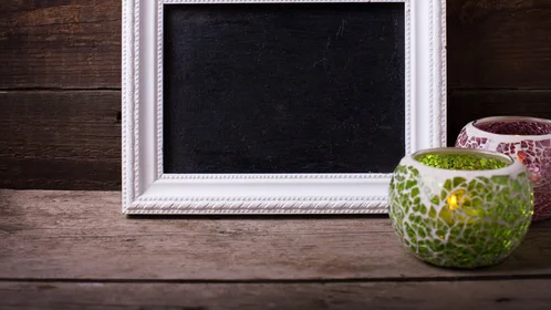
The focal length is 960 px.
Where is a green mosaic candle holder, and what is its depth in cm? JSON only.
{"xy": [460, 206], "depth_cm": 61.7}
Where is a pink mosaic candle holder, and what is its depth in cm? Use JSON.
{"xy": [534, 154], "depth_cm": 69.0}
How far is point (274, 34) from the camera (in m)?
0.75
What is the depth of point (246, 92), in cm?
75.2
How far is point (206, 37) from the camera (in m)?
0.75
